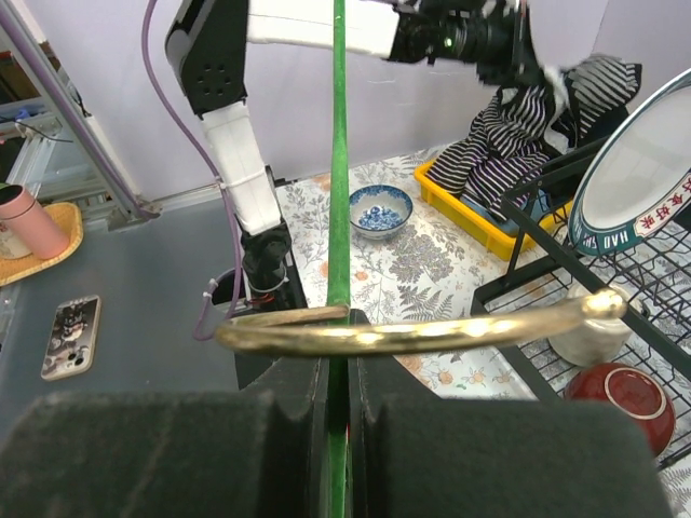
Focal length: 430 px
Along the optical axis, what's the offset from the point at (337, 272) to the point at (70, 332)?

56.3 cm.

Judge whether the point at (220, 91) lies more than 100 cm away from the camera. Return a boolean.

False

Which is farther away in this picture, the point at (276, 49) or the point at (181, 63)?

The point at (276, 49).

